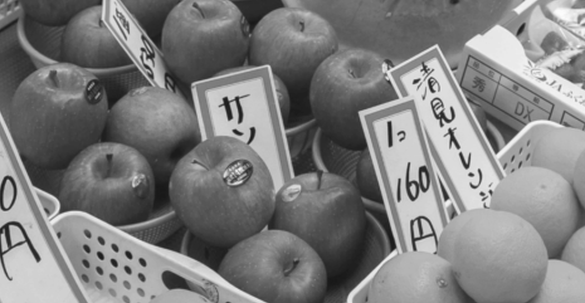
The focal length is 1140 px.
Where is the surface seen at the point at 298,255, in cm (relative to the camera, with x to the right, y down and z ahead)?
(1, 13, 145)

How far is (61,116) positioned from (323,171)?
37 centimetres

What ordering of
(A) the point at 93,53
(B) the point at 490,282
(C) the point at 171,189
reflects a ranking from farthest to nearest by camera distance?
(A) the point at 93,53 > (C) the point at 171,189 > (B) the point at 490,282

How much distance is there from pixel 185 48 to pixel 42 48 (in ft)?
1.06

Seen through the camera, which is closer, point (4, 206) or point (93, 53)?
point (4, 206)

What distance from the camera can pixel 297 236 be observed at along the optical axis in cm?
147

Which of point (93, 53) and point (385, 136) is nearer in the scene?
point (385, 136)

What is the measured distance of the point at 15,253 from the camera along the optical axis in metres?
1.41

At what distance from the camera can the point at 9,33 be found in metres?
2.03

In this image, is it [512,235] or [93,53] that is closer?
[512,235]

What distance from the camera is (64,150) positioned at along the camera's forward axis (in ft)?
5.35

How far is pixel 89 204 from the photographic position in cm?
155

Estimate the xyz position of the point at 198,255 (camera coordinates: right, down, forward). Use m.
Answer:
(-0.12, 0.14, 1.55)

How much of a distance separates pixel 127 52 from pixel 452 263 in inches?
24.9

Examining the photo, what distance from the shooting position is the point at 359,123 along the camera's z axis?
1641mm

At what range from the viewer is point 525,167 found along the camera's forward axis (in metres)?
1.47

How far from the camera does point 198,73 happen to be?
5.74 ft

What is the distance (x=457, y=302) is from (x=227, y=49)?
0.62 m

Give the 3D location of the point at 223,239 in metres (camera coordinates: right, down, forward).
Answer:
(-0.09, 0.11, 1.48)

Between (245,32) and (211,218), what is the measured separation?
0.42m

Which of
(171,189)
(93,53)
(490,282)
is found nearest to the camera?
(490,282)

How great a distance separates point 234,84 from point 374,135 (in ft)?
0.76

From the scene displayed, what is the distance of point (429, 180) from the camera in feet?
4.88
